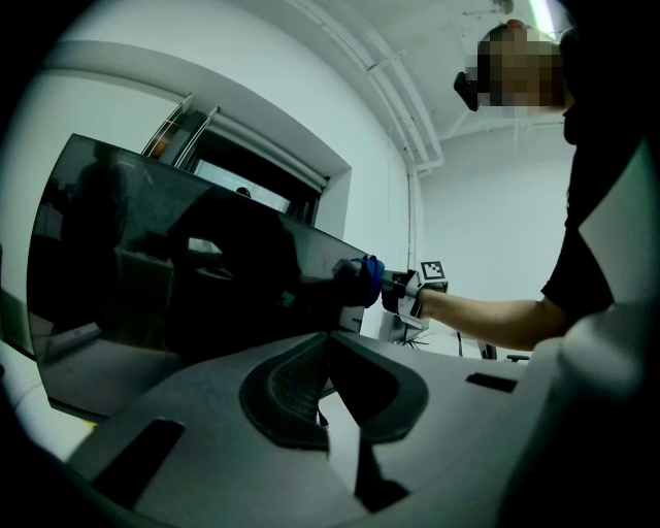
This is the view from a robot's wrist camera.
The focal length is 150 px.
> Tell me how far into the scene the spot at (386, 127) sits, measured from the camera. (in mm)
1313 millimetres
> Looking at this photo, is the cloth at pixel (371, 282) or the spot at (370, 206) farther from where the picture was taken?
the spot at (370, 206)
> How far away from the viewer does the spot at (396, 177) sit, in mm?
1348 millimetres
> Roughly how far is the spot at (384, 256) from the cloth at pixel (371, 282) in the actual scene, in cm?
73.0 centimetres
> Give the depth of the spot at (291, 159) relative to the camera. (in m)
0.714 metres
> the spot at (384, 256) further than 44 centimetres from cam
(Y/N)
Y
